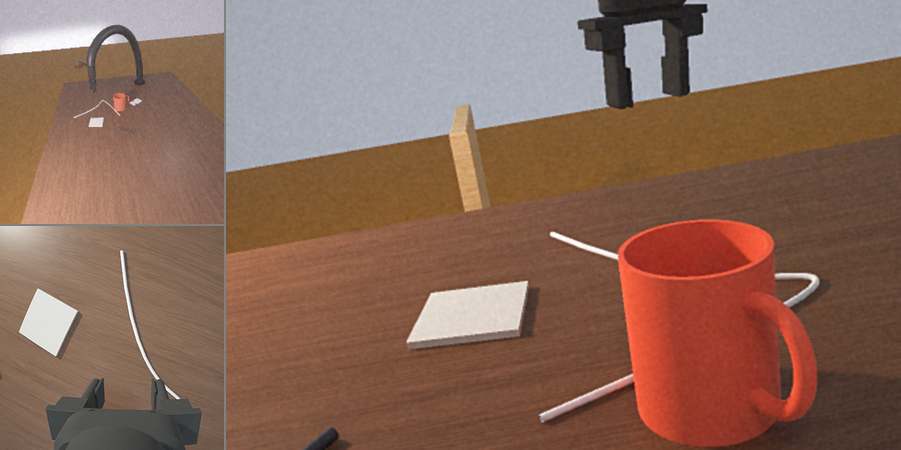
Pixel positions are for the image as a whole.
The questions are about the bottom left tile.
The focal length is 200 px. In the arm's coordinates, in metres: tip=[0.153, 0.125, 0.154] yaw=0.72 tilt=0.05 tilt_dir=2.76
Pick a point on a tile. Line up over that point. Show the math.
Tile: pixel (47, 321)
Going straight down, the gripper lands at: (135, 357)
Offset right in the image ≈ -0.141 m
Offset up in the image ≈ 0.056 m
Image right, in the arm's axes = (cos(yaw), sin(yaw)) = (cos(0.72), sin(0.72)) = (0.752, 0.659)
Image up, in the arm's axes = (-sin(yaw), cos(yaw)) = (-0.659, 0.752)
Move = offset right * image right + offset up * image up = -0.141 * (0.752, 0.659) + 0.056 * (-0.659, 0.752) = (-0.143, -0.051) m
Goal = tip + move = (0.153, 0.125) + (-0.143, -0.051) = (0.010, 0.074) m
Distance to move = sqrt((-0.143)^2 + (-0.051)^2) = 0.152 m
Already lined up (within 0.02 m)? 0.152 >= 0.02, so no
